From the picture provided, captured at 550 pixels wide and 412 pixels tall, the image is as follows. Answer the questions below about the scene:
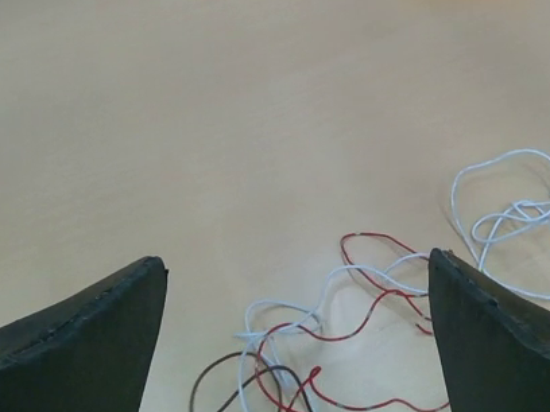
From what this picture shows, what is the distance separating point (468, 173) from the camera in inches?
13.18

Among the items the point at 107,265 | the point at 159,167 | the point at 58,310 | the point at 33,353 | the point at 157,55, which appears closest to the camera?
the point at 33,353

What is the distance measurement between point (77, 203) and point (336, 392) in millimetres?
206

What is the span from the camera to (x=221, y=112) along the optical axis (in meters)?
0.38

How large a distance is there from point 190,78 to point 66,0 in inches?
6.10

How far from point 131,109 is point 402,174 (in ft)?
0.66

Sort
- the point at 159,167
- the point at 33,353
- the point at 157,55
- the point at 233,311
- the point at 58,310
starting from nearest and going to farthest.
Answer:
1. the point at 33,353
2. the point at 58,310
3. the point at 233,311
4. the point at 159,167
5. the point at 157,55

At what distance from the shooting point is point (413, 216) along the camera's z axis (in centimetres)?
32.5

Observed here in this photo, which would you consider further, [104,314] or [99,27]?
[99,27]

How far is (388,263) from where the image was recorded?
312mm

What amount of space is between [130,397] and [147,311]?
0.02 metres

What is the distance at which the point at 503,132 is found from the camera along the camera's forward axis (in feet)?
1.14

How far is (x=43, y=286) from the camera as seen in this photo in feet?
1.09

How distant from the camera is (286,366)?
11.40 inches

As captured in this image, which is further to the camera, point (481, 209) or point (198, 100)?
point (198, 100)

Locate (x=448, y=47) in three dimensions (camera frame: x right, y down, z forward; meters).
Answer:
(0.130, -0.119, 0.389)

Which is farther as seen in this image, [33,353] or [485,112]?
[485,112]

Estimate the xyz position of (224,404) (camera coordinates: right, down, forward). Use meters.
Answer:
(-0.026, 0.105, 0.284)

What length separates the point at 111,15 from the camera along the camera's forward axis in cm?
44.9

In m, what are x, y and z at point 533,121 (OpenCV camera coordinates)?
(0.175, -0.057, 0.348)

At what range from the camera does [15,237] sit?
0.35 meters

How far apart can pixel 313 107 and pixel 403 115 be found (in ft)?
0.21
